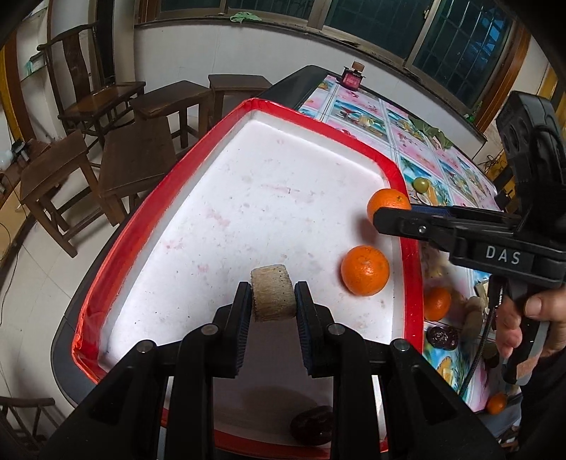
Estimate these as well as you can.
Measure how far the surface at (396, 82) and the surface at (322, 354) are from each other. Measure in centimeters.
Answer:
149.6 centimeters
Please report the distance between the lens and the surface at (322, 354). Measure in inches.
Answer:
2.7 inches
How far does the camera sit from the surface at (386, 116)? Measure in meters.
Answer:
0.451 meters
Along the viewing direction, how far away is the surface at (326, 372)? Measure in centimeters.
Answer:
6.4 centimeters
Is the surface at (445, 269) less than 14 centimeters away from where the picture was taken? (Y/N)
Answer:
N
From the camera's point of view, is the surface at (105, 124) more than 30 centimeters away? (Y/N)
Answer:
Y
